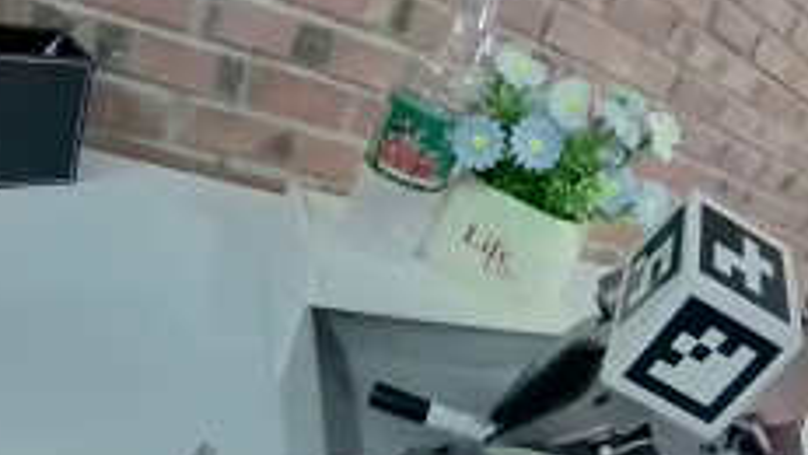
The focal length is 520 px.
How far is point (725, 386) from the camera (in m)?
0.201
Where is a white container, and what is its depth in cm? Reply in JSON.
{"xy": [501, 246], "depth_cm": 38.2}
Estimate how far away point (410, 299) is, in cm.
35.5
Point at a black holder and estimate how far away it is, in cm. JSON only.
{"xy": [26, 96], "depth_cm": 35.5}
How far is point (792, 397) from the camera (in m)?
0.230
